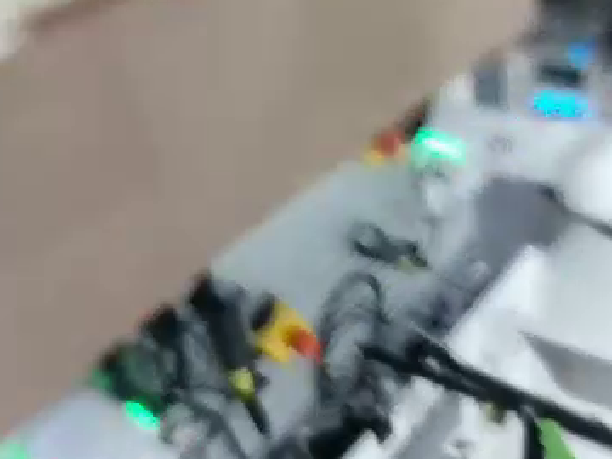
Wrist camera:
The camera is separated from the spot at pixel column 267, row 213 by 70 centimeters.
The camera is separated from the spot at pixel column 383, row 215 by 112 centimeters.
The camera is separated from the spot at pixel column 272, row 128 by 67 centimeters.
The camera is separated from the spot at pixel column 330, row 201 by 101 centimeters.
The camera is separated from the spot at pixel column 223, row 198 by 64 centimeters.
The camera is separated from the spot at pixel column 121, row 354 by 72 centimeters.
